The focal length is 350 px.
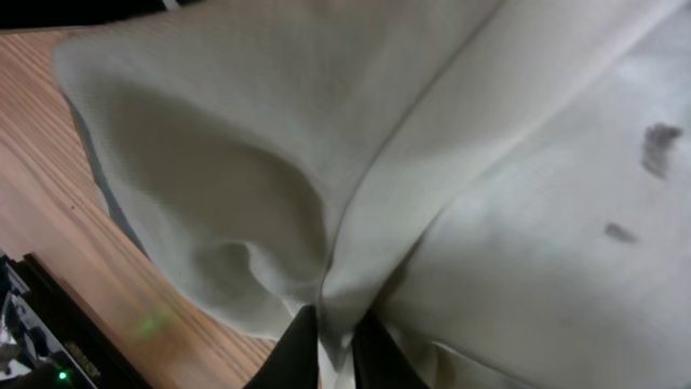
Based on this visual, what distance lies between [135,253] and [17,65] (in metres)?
0.153

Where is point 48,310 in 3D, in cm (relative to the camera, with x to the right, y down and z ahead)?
(-26.5, 10.6, 31.2)

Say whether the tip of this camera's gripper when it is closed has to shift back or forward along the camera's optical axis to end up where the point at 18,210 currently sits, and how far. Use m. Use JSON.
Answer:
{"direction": "forward", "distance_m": 0.234}

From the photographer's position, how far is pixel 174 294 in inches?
8.51

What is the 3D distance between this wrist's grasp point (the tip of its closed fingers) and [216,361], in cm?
15.8

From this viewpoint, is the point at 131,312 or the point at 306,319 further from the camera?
the point at 131,312

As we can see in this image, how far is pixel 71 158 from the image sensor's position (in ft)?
0.776

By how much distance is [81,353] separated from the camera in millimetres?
291

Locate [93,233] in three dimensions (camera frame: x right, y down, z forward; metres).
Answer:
(-0.182, 0.030, 0.254)

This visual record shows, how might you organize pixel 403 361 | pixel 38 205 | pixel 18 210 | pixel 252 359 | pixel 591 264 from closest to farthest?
pixel 403 361 → pixel 591 264 → pixel 252 359 → pixel 38 205 → pixel 18 210

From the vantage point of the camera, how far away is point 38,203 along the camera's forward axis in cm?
29.7

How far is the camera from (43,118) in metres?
0.241

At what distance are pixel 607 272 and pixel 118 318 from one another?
32.1 centimetres

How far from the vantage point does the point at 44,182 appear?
27.4 cm

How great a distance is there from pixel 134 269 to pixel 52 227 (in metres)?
0.123

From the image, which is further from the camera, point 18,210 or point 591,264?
point 18,210

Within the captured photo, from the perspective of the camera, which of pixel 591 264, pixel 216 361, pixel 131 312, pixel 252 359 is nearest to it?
pixel 591 264

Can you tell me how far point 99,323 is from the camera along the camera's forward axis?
0.305m

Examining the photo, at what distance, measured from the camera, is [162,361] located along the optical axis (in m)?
0.257

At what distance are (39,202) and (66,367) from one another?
0.140m

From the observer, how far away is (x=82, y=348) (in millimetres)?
294

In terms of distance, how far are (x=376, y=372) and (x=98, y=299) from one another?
31.5 centimetres

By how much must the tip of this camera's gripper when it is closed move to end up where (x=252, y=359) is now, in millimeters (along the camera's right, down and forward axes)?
(-49, 56, 97)

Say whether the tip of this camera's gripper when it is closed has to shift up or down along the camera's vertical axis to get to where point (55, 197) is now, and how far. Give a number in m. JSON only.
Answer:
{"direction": "up", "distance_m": 0.032}

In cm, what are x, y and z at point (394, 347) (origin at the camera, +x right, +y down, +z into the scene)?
(1.0, 3.0, 6.9)

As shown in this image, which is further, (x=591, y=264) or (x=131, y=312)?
(x=131, y=312)
